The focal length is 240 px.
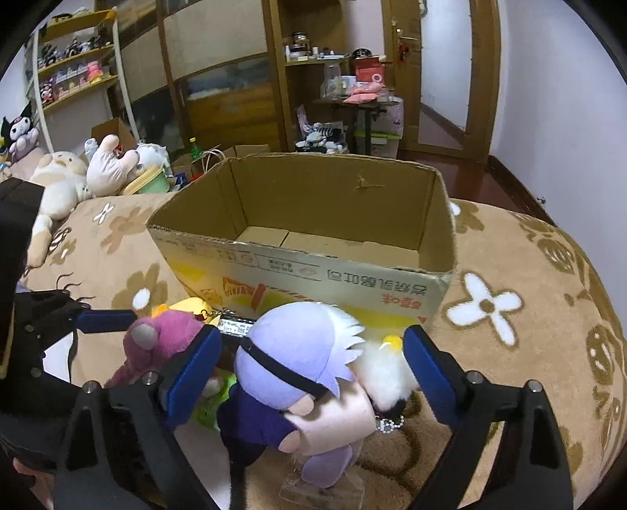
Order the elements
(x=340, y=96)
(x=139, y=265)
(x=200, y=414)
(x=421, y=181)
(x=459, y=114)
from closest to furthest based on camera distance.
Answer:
(x=200, y=414) → (x=421, y=181) → (x=139, y=265) → (x=340, y=96) → (x=459, y=114)

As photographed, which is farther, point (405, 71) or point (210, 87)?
point (405, 71)

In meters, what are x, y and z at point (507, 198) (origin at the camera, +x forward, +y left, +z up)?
(1.200, -1.317, 0.417)

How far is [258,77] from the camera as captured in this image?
102.5cm

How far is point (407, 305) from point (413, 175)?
14.2 cm

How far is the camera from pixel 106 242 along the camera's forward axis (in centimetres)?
37.9

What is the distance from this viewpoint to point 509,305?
7.73 inches

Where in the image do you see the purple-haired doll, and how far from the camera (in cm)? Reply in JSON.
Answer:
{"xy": [290, 361], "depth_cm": 10.5}

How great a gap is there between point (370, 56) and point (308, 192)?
153.0cm

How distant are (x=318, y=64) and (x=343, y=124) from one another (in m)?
0.41

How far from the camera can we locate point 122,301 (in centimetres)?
26.5

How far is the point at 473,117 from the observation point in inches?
51.12

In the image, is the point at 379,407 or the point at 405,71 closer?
the point at 379,407

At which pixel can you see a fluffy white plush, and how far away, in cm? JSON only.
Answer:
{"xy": [386, 373], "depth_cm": 13.8}

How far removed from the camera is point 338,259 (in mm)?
127

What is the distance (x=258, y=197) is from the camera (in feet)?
0.97

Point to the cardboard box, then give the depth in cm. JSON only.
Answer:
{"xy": [313, 271], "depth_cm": 14.0}

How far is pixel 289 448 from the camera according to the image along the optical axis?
9.3cm

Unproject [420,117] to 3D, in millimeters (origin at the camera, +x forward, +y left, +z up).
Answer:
(1482, -822, 1092)
